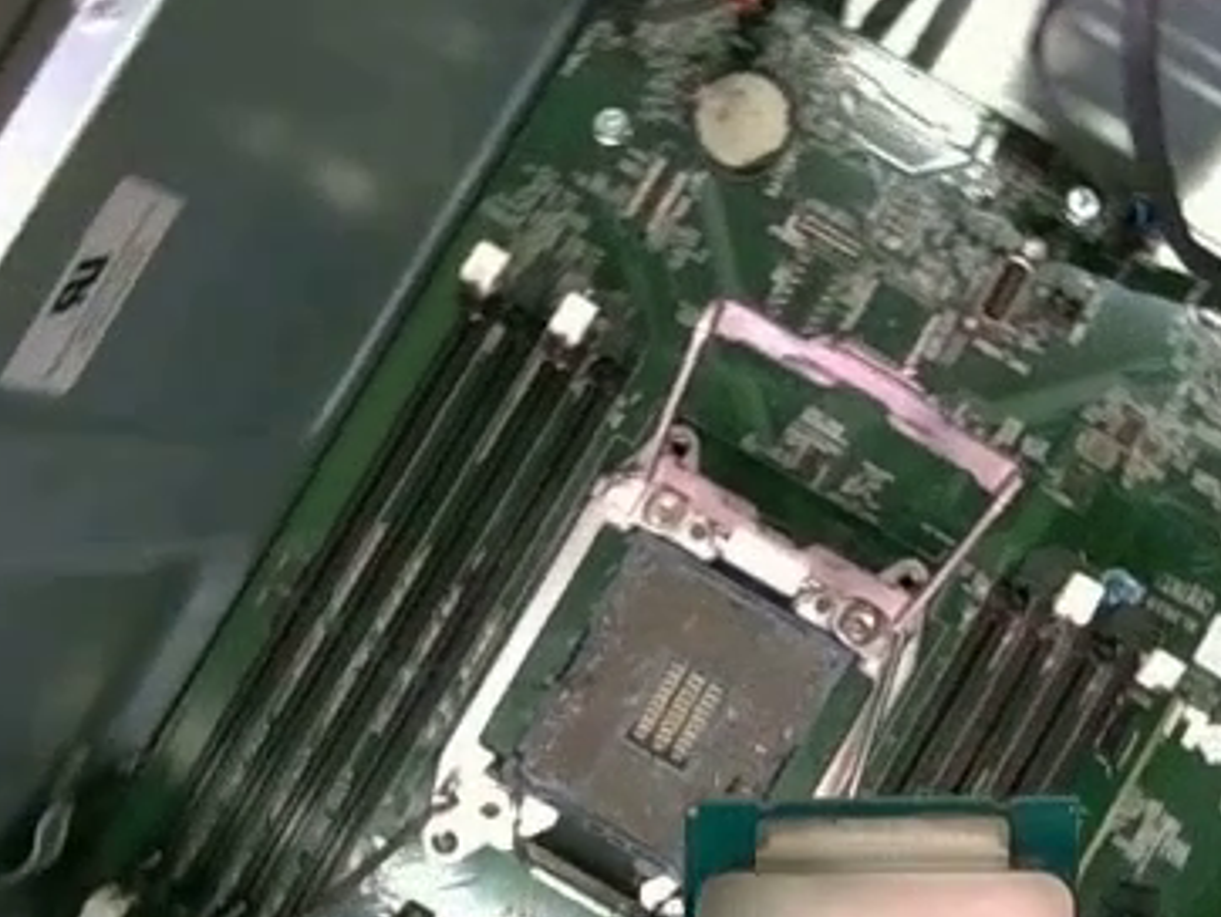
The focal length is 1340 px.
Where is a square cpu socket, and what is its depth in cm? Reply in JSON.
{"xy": [693, 686], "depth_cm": 27.7}
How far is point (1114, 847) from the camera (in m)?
0.28
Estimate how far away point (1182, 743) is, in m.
0.28
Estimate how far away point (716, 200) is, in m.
0.28
